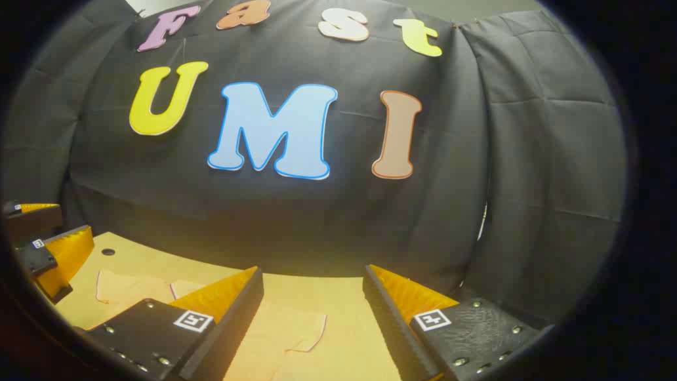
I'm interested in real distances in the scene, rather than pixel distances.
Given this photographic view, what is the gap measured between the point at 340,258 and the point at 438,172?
0.434 m

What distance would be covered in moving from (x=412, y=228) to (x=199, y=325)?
67.0cm

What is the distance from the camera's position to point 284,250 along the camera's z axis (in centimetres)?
61.6

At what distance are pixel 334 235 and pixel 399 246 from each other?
0.221 metres

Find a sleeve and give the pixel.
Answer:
[293, 330]

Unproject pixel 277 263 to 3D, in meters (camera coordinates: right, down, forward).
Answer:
(-0.185, 0.260, 0.618)

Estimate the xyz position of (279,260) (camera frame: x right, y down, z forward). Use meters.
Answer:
(-0.178, 0.246, 0.618)

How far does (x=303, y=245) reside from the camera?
0.621 m

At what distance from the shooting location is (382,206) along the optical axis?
2.079 feet

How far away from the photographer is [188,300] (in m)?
0.077

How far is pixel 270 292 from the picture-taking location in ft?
1.643

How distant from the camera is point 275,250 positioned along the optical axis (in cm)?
61.3

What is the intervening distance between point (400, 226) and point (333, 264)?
246 mm

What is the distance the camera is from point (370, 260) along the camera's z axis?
653 millimetres

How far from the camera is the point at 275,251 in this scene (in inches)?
24.15
